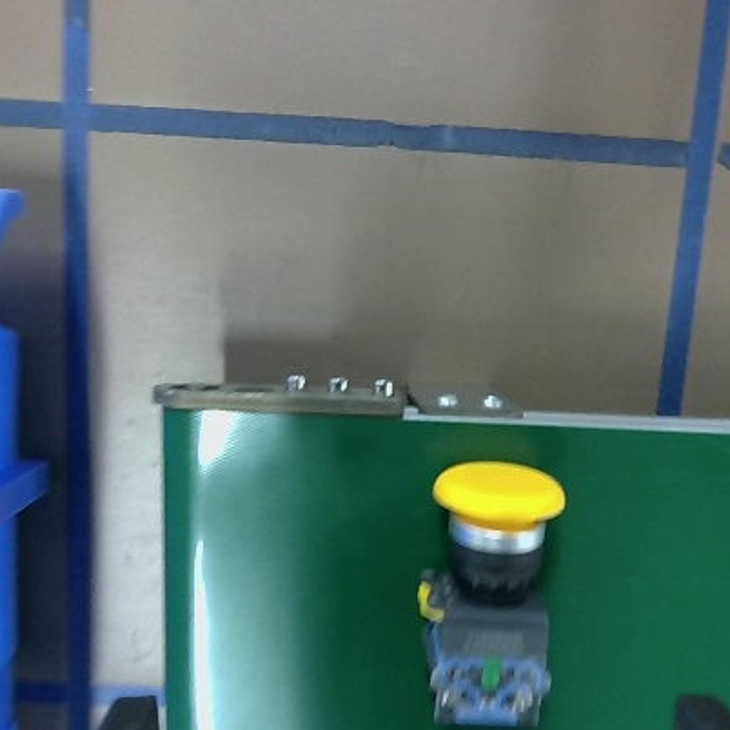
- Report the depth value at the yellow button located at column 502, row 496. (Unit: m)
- 0.265 m
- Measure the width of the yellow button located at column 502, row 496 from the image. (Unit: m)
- 0.022 m
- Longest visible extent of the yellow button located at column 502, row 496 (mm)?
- 41 mm
